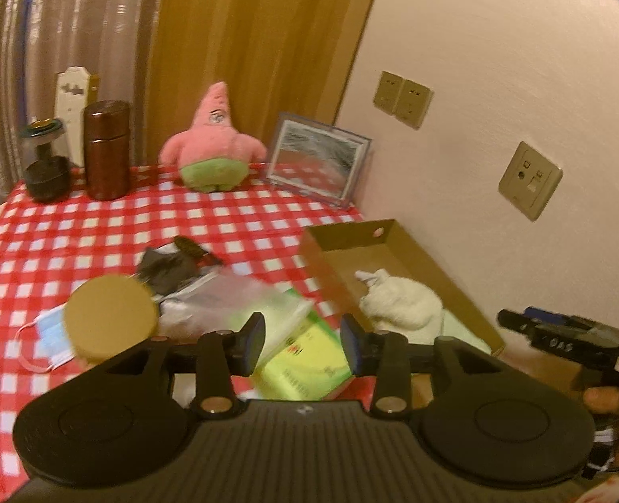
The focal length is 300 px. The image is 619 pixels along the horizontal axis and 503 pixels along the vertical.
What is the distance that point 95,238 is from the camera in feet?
1.412

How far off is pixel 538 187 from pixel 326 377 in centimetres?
37.8

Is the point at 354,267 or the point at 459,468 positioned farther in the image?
the point at 354,267

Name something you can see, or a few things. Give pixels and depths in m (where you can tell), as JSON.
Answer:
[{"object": "pink star plush toy", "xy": [212, 146], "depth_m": 0.548}, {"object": "blue face mask", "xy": [48, 337]}, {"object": "framed mirror", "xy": [316, 165]}, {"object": "round-lidded jar", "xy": [112, 313], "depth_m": 0.211}, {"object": "yellow-green packet", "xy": [307, 365], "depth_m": 0.278}, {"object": "clear plastic bag", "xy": [231, 297]}]

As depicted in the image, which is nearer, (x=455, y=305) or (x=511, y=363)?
(x=511, y=363)

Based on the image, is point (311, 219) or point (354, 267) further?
point (311, 219)

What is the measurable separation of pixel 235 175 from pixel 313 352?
0.444 m

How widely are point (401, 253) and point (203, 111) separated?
1.724ft

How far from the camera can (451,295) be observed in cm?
48.3

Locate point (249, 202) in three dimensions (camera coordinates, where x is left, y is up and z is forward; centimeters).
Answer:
(12.9, 10.5, 62.4)

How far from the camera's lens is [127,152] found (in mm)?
504

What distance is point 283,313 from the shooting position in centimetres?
29.8

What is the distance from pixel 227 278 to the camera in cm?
34.7

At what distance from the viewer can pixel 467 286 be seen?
461 millimetres

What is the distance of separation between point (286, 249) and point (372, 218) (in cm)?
25.1

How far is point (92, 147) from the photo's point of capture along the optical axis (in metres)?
0.436

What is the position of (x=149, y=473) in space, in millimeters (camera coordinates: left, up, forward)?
(28, -40, 36)

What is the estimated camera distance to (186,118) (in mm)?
616
